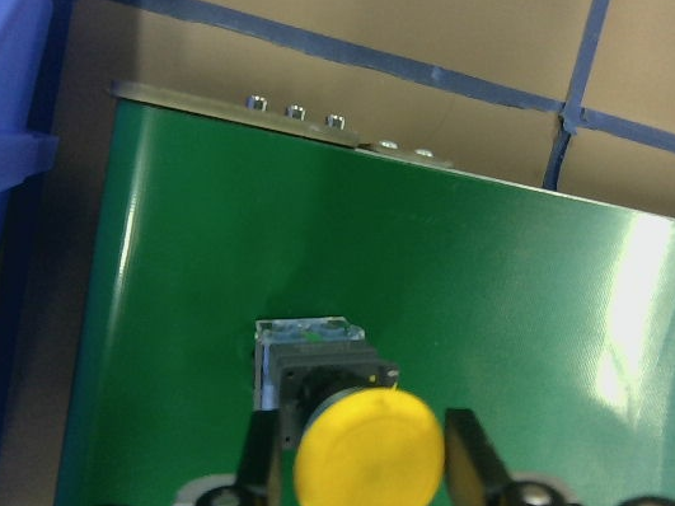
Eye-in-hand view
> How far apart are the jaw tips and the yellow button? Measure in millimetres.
22 mm
